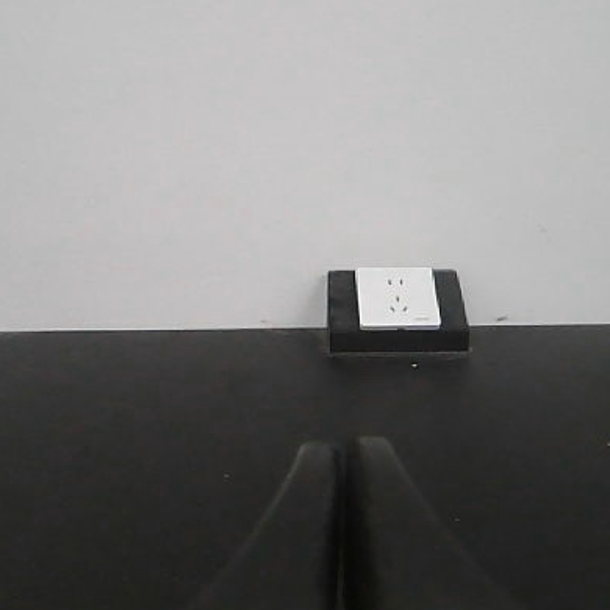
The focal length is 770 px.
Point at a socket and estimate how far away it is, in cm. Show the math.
Pixel: (399, 310)
Edge pixels: (357, 298), (435, 297)
Apparent size = sqrt((435 - 357)**2 + (298 - 297)**2) = 78 px
Physical size ~ 8.4 cm
Distance = focal length * physical size / apparent size = 770 * 8.4 / 78 = 82.9 cm
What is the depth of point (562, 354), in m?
0.803
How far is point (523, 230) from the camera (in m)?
0.871
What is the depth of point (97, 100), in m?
0.802
